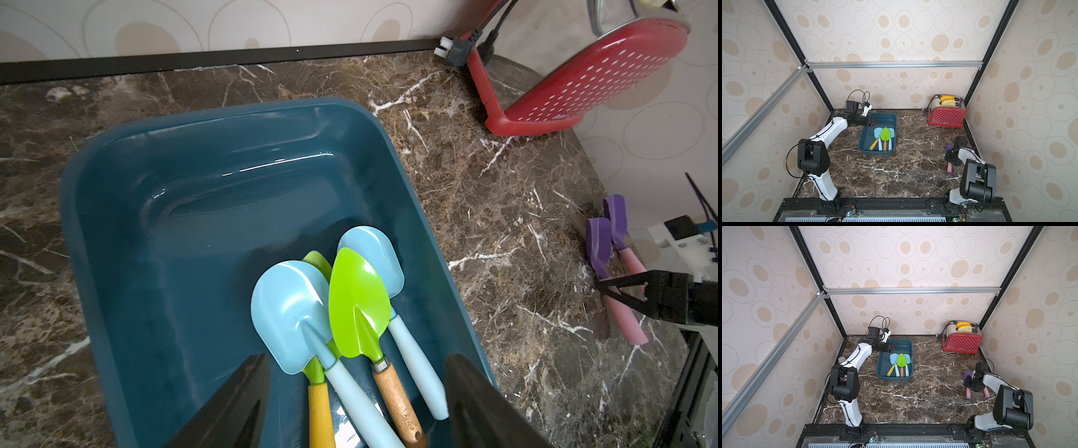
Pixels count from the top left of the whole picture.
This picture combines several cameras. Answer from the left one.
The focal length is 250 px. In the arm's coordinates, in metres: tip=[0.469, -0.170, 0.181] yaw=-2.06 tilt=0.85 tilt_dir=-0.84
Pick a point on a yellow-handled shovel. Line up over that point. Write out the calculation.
Yellow-handled shovel: at (322, 411)
Spot straight below the gripper: (296, 334)
Gap right in the picture ≈ 0.026 m
Gap up in the picture ≈ -0.059 m
Picture right, in the arm's axes = (cos(yaw), sin(yaw)) = (cos(-2.06), sin(-2.06)) = (-0.470, -0.883)
Picture up, in the arm's axes = (-sin(yaw), cos(yaw)) = (0.883, -0.470)
Move = gap right · picture right + gap up · picture up = 0.026 · (-0.470, -0.883) + (-0.059) · (0.883, -0.470) = (-0.064, 0.005) m
Target = tip + move = (0.469, -0.170) + (-0.064, 0.005) = (0.405, -0.165) m
Length of the move = √((-0.064)² + 0.005²) = 0.064 m
Lined up before the move (within 0.02 m)? 0.064 ≥ 0.02, so no
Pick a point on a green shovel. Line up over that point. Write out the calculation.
Green shovel: at (357, 302)
Spot straight below the gripper: (296, 334)
Gap right in the picture ≈ 0.055 m
Gap up in the picture ≈ 0.025 m
Picture right, in the arm's axes = (cos(yaw), sin(yaw)) = (cos(-2.06), sin(-2.06)) = (-0.470, -0.883)
Picture up, in the arm's axes = (-sin(yaw), cos(yaw)) = (0.883, -0.470)
Move = gap right · picture right + gap up · picture up = 0.055 · (-0.470, -0.883) + 0.025 · (0.883, -0.470) = (-0.004, -0.060) m
Target = tip + move = (0.469, -0.170) + (-0.004, -0.060) = (0.465, -0.230) m
Length of the move = √((-0.004)² + (-0.060)²) = 0.060 m
Lined up before the move (within 0.02 m)? 0.060 ≥ 0.02, so no
